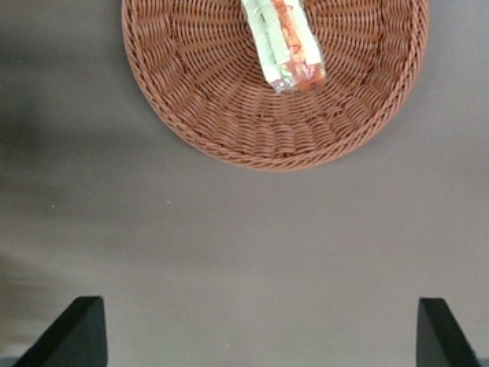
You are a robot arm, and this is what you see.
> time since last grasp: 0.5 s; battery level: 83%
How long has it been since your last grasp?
0.5 s
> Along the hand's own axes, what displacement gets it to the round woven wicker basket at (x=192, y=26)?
Left by 10.2 centimetres, then up by 9.9 centimetres, then forward by 40.7 centimetres.
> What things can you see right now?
A woven basket, a plastic-wrapped item, a grey surface and two dark gripper fingers.
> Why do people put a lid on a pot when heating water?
The lid keeps heat and steam in, so the water boils faster.
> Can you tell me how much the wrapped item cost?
No, I can't tell its price from the photo.
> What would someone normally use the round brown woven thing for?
It is normally used for holding or serving things such as bread, fruit or snacks.
